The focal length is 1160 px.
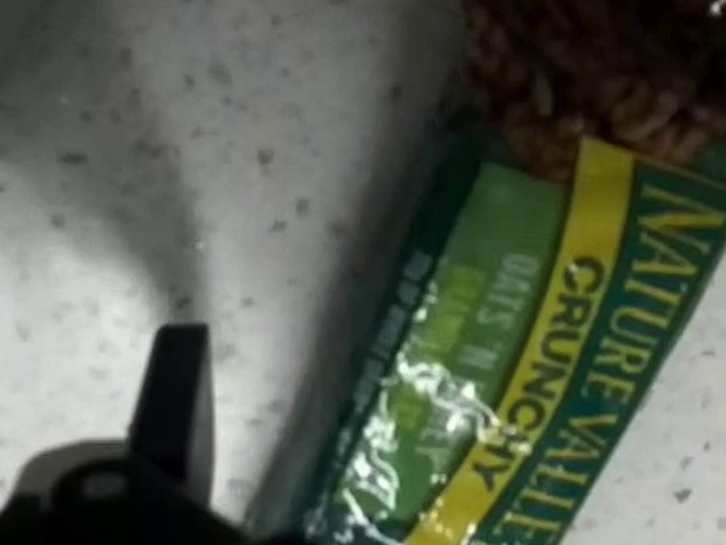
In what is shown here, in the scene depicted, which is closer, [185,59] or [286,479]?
[185,59]

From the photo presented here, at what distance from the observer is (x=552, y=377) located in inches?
6.24

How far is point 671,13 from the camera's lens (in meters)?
0.145

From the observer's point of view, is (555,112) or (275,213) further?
(275,213)

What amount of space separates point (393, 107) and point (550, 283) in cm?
3.3

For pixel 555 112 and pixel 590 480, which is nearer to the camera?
pixel 555 112

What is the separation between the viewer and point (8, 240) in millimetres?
159

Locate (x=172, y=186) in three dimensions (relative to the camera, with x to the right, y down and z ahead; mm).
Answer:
(-27, -12, 160)

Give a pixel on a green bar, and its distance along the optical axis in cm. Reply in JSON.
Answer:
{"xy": [550, 264], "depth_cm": 15.1}

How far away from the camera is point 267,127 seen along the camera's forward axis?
0.520 feet

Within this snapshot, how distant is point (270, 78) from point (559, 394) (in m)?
0.058

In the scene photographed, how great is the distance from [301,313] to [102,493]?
0.065 meters

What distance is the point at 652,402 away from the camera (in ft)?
0.627

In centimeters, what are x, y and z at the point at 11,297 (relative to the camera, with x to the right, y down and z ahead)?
(-5.0, 0.4, 16.3)

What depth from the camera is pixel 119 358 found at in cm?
17.0

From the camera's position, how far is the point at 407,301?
0.494 ft

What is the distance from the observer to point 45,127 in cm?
15.3
